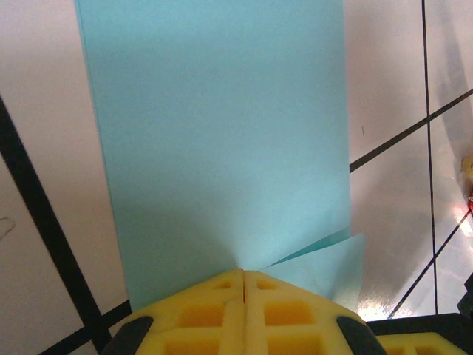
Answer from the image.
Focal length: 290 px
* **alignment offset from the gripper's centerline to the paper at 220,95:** left 0.006 m, up 0.056 m
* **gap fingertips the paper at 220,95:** 0.059 m
